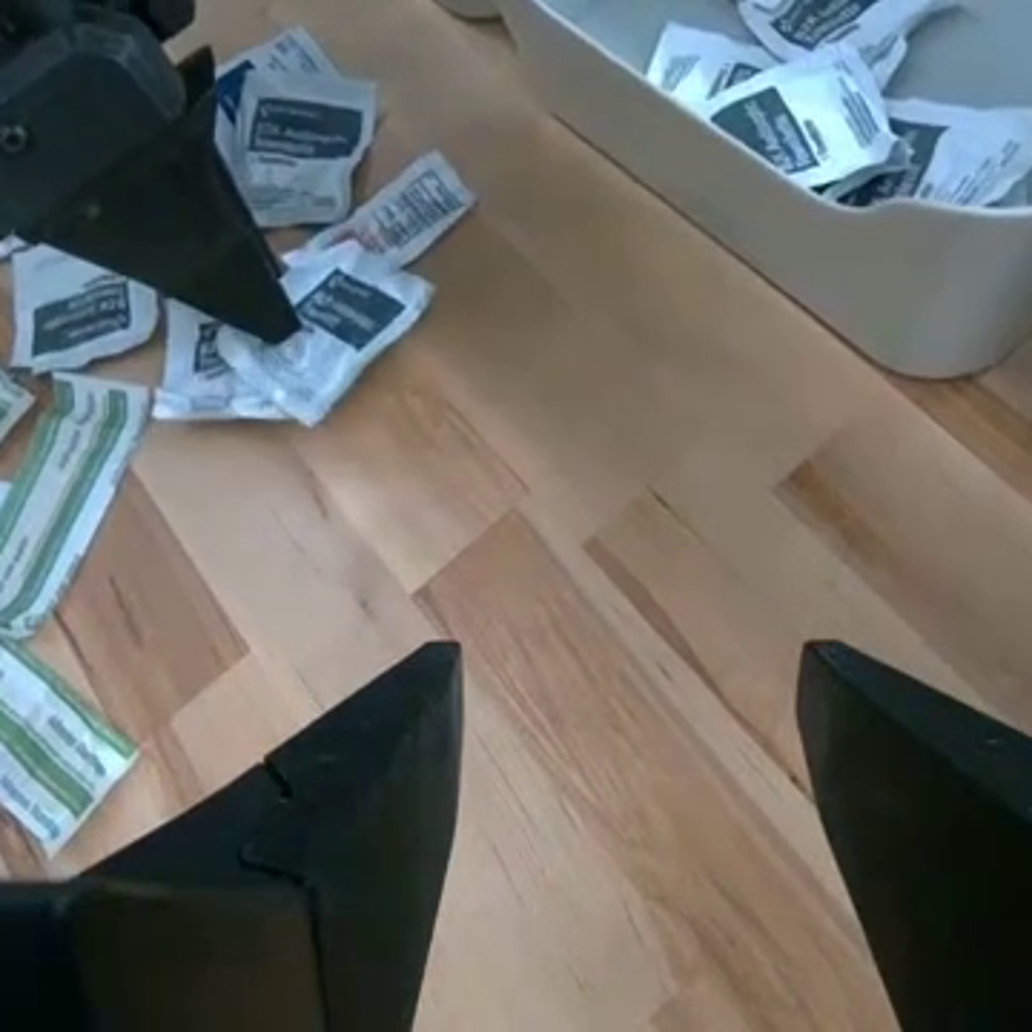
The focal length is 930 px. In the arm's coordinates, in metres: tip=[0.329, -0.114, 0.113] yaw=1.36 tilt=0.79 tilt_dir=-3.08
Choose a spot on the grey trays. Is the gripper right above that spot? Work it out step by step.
Grey trays: at (915, 259)
Spot straight below the gripper: (733, 789)
Error right in the image: about 0.049 m
Error up in the image: about 0.097 m
Image right, in the arm's axes = (cos(yaw), sin(yaw)) = (cos(1.36), sin(1.36)) = (0.209, 0.978)
Image up, in the arm's axes = (-sin(yaw), cos(yaw)) = (-0.978, 0.209)
Move = error right * image right + error up * image up = 0.049 * (0.209, 0.978) + 0.097 * (-0.978, 0.209) = (-0.085, 0.068) m
Target = tip + move = (0.329, -0.114) + (-0.085, 0.068) = (0.244, -0.046) m
Distance to move = sqrt((-0.085)^2 + 0.068^2) = 0.109 m
Lined up (within 0.02 m)? 0.109 >= 0.02, so no
